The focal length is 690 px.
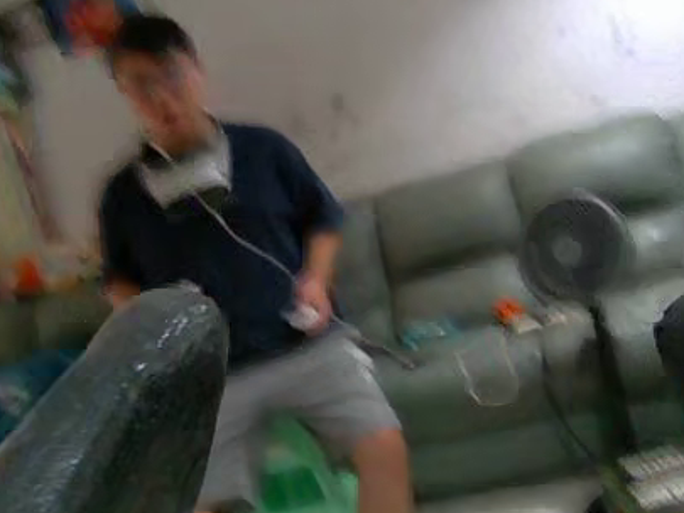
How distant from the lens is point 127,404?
0.233 feet

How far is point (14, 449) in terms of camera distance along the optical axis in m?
0.07

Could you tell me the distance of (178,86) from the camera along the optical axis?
1.09 m

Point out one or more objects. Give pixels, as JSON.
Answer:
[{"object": "grey-green sofa", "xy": [458, 313]}, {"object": "dark shirt", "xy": [227, 264]}, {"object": "standing fan", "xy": [571, 252]}]

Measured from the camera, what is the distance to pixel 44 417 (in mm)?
70

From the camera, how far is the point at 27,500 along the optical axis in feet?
0.20

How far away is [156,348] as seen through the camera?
0.08 metres

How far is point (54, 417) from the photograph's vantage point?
69mm

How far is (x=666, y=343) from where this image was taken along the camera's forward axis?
9.6cm
